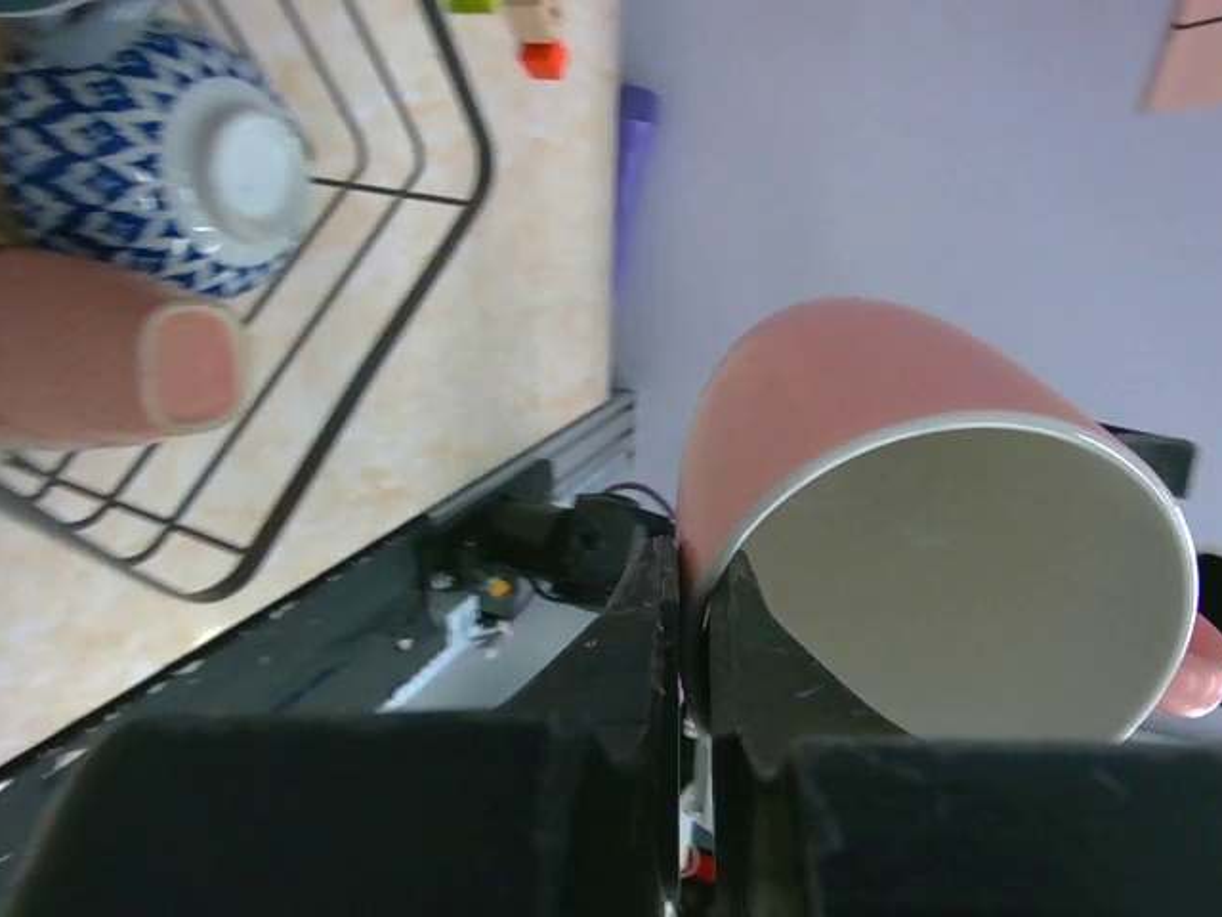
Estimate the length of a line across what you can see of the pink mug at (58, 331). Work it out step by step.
Physical span ~ 6.1 cm
Edge pixels: (58, 255), (58, 447)
Apparent span = 447 - 255 = 192 px
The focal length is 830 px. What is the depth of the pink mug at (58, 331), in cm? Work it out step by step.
Depth = focal length * physical span / apparent span = 830 * 6.1 / 192 = 26.4 cm
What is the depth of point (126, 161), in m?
0.281
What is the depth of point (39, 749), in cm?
34.9
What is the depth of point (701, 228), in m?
0.869
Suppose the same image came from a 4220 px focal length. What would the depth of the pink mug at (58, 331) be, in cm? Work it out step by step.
Depth = focal length * physical span / apparent span = 4220 * 6.1 / 192 = 134.1 cm
